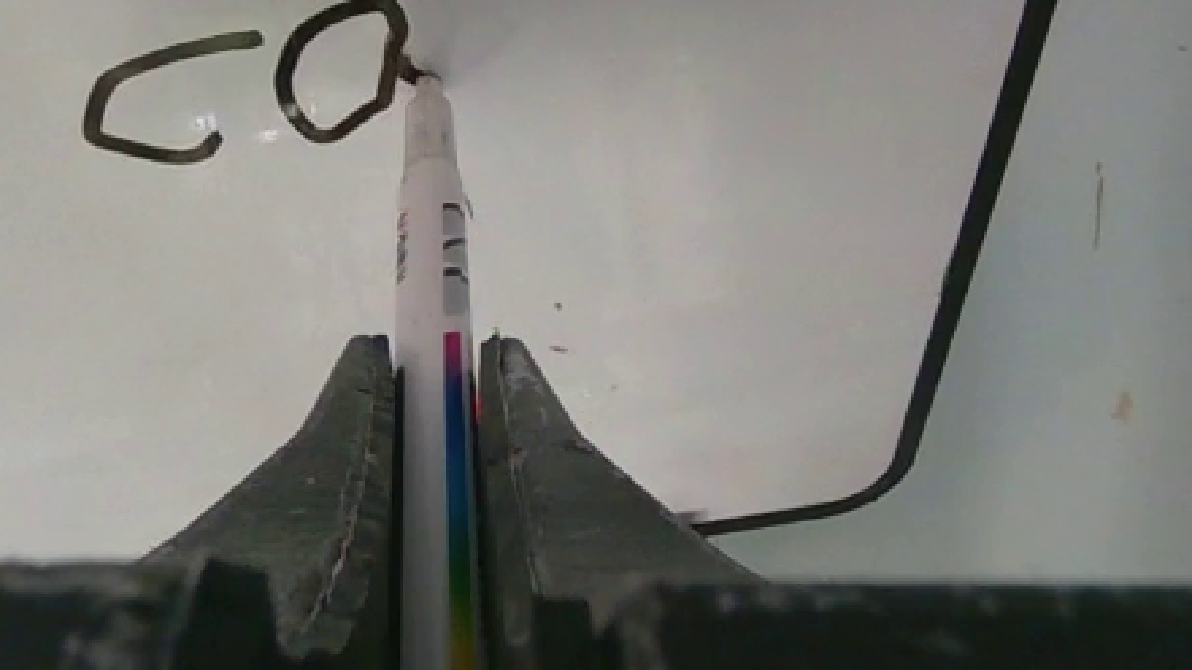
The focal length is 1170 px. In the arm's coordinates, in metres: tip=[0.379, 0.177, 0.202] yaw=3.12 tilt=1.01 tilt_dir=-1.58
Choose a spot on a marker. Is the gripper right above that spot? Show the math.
Marker: pixel (431, 255)
Where the gripper would land: (464, 369)
Gap right in the picture ≈ -0.002 m
Gap up in the picture ≈ 0.014 m
Picture right, in the arm's axes = (cos(yaw), sin(yaw)) = (cos(3.12), sin(3.12)) = (-1.000, 0.022)
Picture up, in the arm's axes = (-sin(yaw), cos(yaw)) = (-0.022, -1.000)
Move = gap right × picture right + gap up × picture up = -0.002 × (-1.000, 0.022) + 0.014 × (-0.022, -1.000) = (0.002, -0.014) m
New position = tip + move = (0.379, 0.177) + (0.002, -0.014) = (0.381, 0.163) m
Distance to move = √(0.002² + (-0.014)²) = 0.014 m
Lined up (within 0.02 m)? 0.014 < 0.02, so yes
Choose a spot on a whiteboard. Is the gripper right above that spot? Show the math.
Whiteboard: pixel (728, 198)
Where the gripper would land: (464, 369)
Gap right in the picture ≈ 0.052 m
Gap up in the picture ≈ 0.032 m
Picture right, in the arm's axes = (cos(yaw), sin(yaw)) = (cos(3.12), sin(3.12)) = (-1.000, 0.022)
Picture up, in the arm's axes = (-sin(yaw), cos(yaw)) = (-0.022, -1.000)
Move = gap right × picture right + gap up × picture up = 0.052 × (-1.000, 0.022) + 0.032 × (-0.022, -1.000) = (-0.053, -0.031) m
New position = tip + move = (0.379, 0.177) + (-0.053, -0.031) = (0.326, 0.146) m
Distance to move = √((-0.053)² + (-0.031)²) = 0.061 m
Lined up (within 0.02 m)? 0.061 ≥ 0.02, so no
